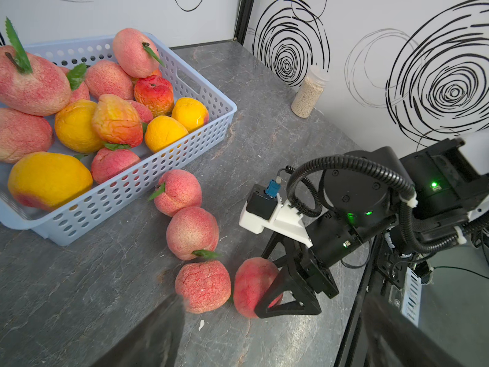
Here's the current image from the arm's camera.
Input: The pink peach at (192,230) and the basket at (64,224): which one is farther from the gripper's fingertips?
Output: the basket
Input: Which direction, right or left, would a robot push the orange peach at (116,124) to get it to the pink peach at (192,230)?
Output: right
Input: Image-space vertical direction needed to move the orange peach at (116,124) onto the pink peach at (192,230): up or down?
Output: down
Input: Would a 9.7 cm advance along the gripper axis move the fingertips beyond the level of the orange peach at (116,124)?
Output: no
